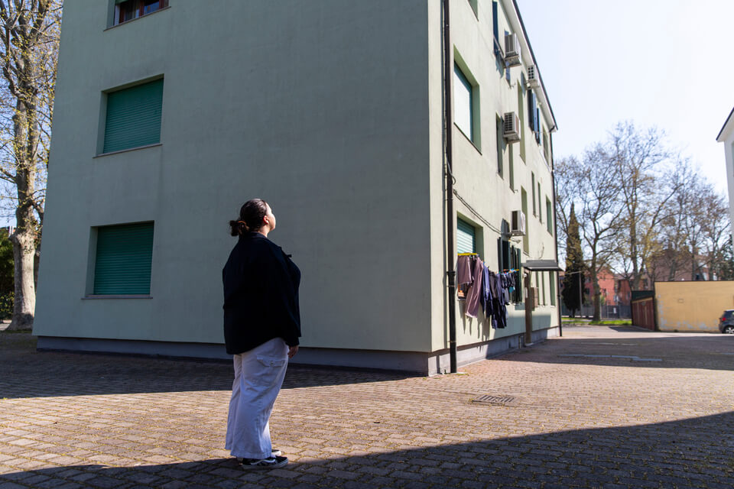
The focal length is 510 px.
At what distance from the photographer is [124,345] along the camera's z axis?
36.5 feet

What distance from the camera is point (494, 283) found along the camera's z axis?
11.7 meters

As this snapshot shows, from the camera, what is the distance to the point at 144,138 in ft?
38.8

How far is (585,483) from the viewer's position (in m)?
3.23

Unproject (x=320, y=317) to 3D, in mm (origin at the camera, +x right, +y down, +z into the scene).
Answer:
(-826, 1304, 9172)

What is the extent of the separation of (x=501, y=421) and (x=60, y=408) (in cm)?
460

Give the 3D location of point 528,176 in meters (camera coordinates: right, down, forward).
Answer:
(6.33, -2.68, 20.09)

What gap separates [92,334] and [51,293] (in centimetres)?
164

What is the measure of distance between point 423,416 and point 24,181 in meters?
19.7

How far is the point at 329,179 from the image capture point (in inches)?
371

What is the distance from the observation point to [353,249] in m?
9.05

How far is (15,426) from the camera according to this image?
4.54 meters

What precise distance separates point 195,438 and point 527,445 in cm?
271

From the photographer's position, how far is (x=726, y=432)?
4699mm

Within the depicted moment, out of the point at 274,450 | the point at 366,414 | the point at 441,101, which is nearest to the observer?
the point at 274,450

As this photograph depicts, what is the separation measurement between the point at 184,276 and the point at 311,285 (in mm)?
2987

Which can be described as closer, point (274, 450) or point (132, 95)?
point (274, 450)

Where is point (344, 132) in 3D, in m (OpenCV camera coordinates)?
(-0.41, -2.06, 9.43)

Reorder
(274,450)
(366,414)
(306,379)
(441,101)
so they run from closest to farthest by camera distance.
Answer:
1. (274,450)
2. (366,414)
3. (306,379)
4. (441,101)

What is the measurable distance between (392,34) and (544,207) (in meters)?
17.6

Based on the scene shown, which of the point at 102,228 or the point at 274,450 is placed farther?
the point at 102,228

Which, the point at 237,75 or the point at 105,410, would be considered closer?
the point at 105,410

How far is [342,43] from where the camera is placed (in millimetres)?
9703
